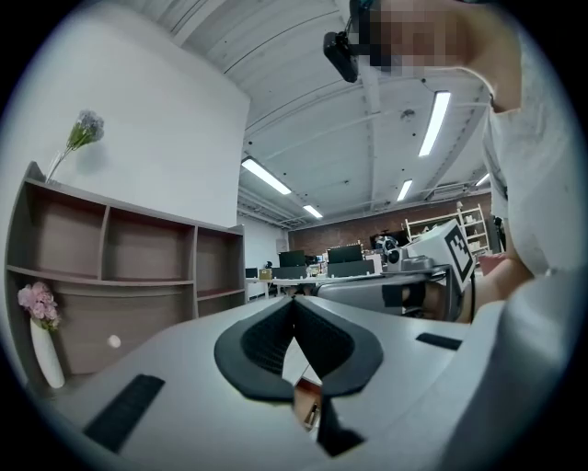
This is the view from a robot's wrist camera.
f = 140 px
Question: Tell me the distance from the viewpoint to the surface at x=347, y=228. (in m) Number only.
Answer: 4.64

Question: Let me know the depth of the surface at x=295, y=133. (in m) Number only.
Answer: 1.77

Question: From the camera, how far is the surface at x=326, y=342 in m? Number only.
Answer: 0.07

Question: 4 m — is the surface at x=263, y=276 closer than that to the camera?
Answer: yep

